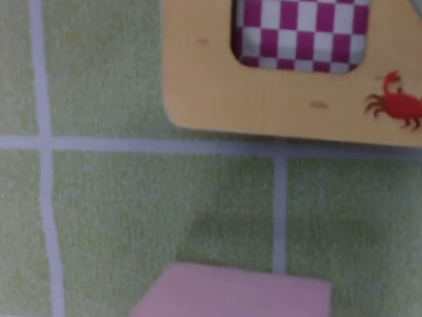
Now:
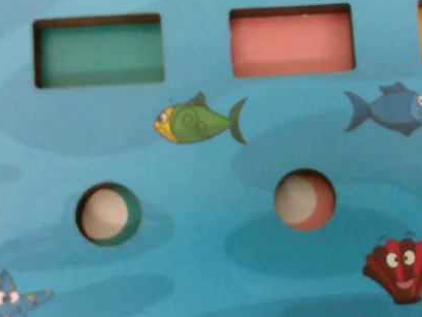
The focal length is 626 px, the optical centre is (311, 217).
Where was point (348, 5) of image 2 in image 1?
out of view
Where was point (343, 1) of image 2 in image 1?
out of view
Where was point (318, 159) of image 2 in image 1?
out of view
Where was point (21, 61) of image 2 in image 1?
out of view
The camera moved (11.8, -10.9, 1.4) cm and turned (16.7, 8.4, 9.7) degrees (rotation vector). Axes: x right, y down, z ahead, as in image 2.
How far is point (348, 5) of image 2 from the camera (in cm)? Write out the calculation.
Match in image 1: out of view, so can't triangulate
Depth ≈ 12.1 cm
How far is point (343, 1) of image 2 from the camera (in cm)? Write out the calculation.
Match in image 1: out of view, so can't triangulate
Depth ≈ 12.0 cm
